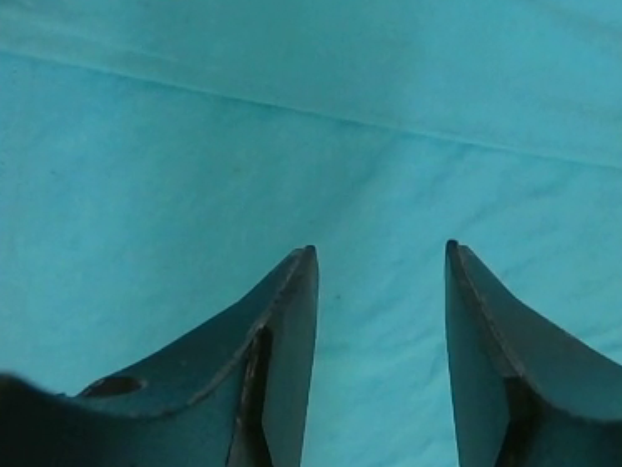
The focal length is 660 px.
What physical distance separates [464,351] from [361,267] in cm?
17.7

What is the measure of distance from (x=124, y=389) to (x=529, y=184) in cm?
26.7

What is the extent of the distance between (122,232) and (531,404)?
211 mm

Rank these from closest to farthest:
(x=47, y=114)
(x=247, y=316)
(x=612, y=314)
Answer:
(x=247, y=316) → (x=47, y=114) → (x=612, y=314)

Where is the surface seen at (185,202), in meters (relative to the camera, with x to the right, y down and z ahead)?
(-0.048, -0.012, 0.260)

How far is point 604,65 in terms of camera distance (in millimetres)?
302

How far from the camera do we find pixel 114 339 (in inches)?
10.46

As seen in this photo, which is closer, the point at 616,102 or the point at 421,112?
the point at 421,112

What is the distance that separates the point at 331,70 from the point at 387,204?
6.4 centimetres

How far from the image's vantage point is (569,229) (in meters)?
0.32

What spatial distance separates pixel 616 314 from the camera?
34.7 cm

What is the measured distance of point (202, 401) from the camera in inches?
2.77

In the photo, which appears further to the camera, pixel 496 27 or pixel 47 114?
pixel 496 27

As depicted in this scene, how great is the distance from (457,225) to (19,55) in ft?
0.63

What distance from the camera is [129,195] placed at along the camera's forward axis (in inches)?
9.95

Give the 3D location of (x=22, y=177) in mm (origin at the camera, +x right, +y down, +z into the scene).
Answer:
(-100, -20, 240)

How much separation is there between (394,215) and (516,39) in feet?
0.32

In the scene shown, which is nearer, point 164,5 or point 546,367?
point 546,367

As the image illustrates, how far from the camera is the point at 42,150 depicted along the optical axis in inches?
9.43

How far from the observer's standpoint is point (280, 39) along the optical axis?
253 mm

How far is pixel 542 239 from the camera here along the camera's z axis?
318 millimetres

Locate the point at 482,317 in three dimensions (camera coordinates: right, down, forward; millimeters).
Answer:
(27, 13, 101)

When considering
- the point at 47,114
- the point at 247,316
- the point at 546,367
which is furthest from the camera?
the point at 47,114
